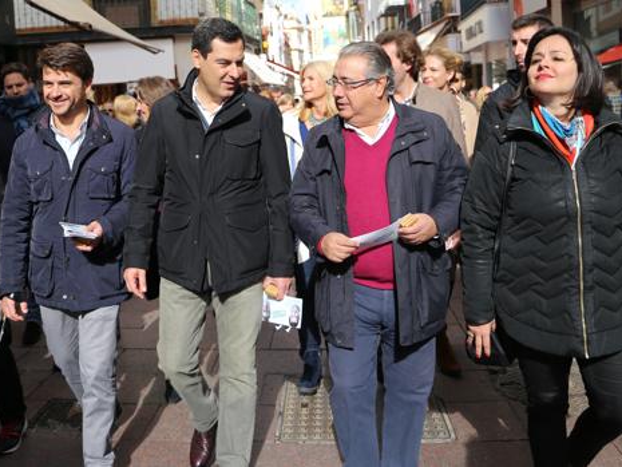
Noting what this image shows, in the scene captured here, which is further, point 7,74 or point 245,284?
point 7,74

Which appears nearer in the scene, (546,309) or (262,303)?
(546,309)

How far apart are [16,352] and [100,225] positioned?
298 cm

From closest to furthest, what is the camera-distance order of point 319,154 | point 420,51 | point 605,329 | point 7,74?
point 605,329
point 319,154
point 420,51
point 7,74

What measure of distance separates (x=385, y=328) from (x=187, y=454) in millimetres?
1472

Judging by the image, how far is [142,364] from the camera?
5.80 meters

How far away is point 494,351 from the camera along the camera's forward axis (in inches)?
121

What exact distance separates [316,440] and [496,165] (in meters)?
2.01

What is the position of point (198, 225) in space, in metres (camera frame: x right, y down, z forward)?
(-0.49, -0.04, 3.55)

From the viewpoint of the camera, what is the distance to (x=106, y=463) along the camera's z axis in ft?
12.2

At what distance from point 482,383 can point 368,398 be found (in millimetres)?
1865

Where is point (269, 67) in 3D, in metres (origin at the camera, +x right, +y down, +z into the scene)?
(-1.66, -6.65, 32.34)

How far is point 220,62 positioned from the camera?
355 cm

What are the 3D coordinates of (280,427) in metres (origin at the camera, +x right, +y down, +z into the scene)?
(-0.17, 1.08, 4.47)

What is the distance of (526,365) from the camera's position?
9.93 ft

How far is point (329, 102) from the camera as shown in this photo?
16.4 feet

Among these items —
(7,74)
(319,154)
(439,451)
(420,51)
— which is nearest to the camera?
(319,154)

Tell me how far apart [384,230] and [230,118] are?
3.09 feet

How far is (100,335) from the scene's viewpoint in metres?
3.73

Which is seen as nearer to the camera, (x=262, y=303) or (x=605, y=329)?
(x=605, y=329)

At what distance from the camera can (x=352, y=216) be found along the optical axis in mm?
3260

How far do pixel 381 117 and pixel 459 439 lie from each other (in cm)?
184

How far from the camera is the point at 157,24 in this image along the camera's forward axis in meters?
25.7
